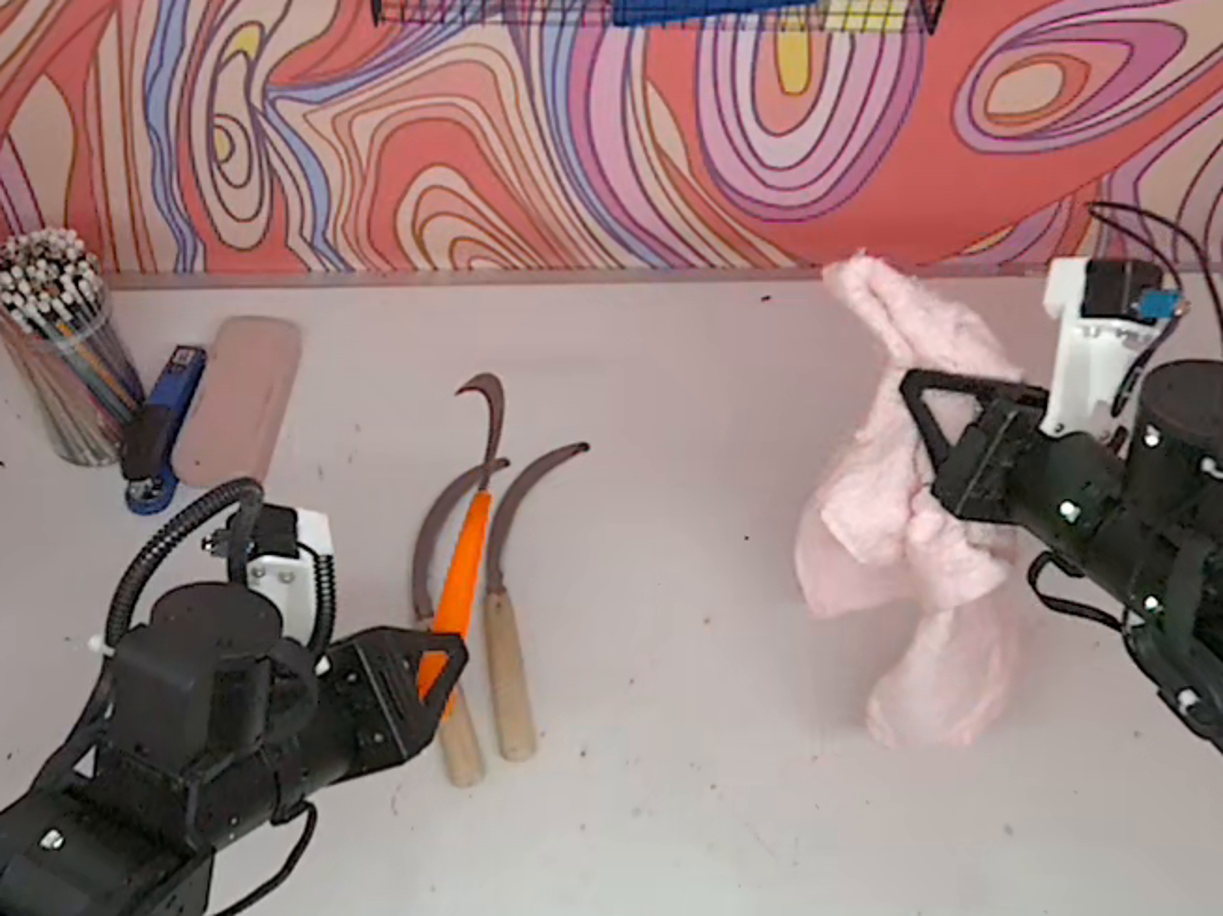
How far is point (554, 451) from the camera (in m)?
1.106
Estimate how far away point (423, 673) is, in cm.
75.1
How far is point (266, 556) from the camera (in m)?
0.689
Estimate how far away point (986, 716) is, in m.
0.804
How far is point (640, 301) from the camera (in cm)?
124.5
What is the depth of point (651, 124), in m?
1.148
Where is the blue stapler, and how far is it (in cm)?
(180, 369), 111.7 cm
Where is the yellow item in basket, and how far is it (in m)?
(849, 15), 0.860 m
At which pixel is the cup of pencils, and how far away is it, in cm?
(45, 296), 96.6 cm
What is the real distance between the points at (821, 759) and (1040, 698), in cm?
17.1
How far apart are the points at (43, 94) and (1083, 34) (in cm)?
83.8
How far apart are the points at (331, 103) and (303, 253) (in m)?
0.166
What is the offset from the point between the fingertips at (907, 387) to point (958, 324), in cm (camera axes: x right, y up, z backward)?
2.4, 3.5, 1.6
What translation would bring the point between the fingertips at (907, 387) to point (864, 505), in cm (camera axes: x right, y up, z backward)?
-3.1, -6.4, 3.0
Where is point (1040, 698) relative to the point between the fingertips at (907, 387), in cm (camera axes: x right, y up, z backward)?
9.6, -18.7, -5.8
